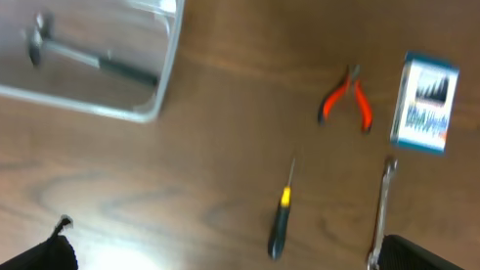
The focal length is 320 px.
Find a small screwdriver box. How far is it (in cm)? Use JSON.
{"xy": [429, 76], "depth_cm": 47.1}
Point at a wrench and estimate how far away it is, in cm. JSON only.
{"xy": [390, 161], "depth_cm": 48.1}
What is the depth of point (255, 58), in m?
0.469
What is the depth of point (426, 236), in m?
0.483
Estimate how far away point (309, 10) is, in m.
0.480
